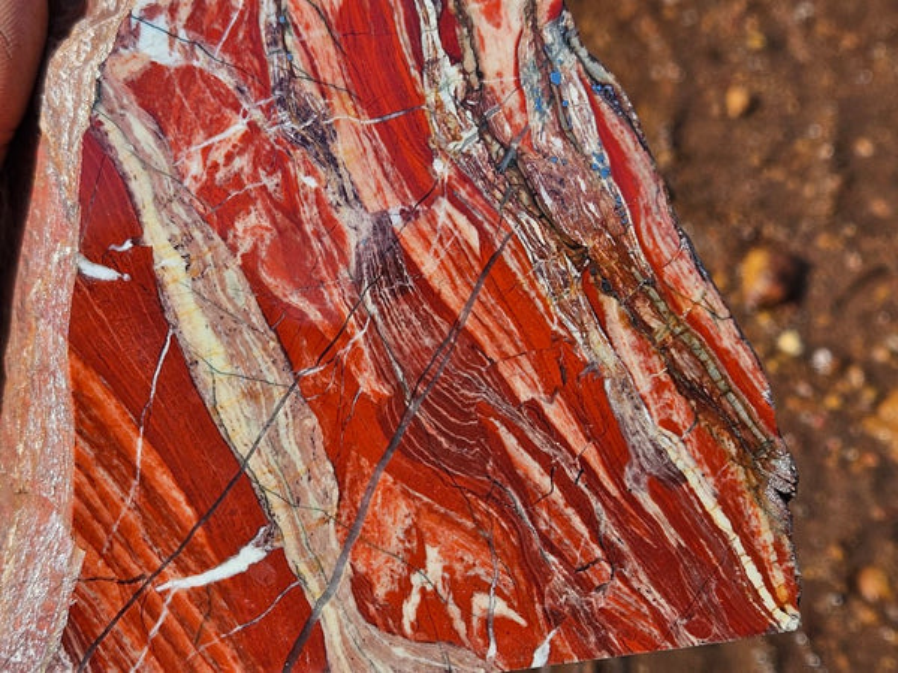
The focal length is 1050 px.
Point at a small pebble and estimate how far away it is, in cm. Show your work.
Pixel: (771, 277)
Edge pixels: (743, 283), (804, 269)
Size in pixels = sqrt((804 - 743)^2 + (283 - 269)^2) = 63 px
Physical size: about 2.8 cm
Distance = focal length * physical size / size in pixels = 1050 * 2.8 / 63 = 46.7 cm
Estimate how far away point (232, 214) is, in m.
0.417
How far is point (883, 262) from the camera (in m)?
0.456
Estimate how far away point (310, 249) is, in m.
0.418
